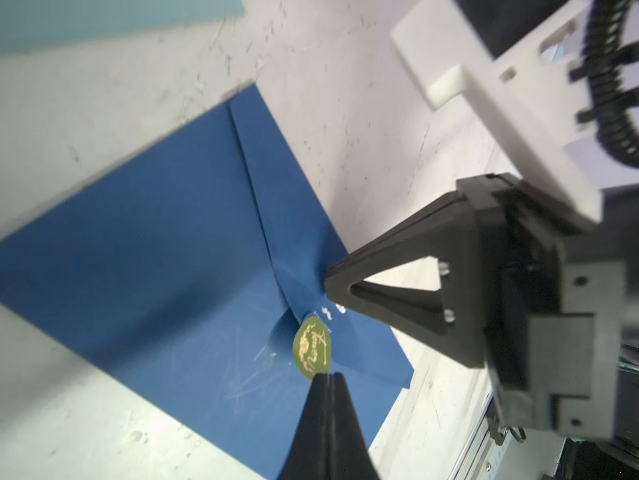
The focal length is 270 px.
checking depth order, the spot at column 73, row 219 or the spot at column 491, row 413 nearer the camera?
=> spot at column 73, row 219
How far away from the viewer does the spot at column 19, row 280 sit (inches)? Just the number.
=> 3.4
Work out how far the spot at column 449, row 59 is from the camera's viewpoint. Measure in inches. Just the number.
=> 3.4
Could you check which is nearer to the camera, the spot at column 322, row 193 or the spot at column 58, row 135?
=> spot at column 58, row 135
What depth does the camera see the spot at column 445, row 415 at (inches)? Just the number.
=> 10.5
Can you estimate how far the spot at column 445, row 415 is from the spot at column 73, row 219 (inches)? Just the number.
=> 12.6
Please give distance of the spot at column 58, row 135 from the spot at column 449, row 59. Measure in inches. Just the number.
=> 5.0
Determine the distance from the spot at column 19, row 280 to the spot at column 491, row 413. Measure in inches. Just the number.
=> 17.4
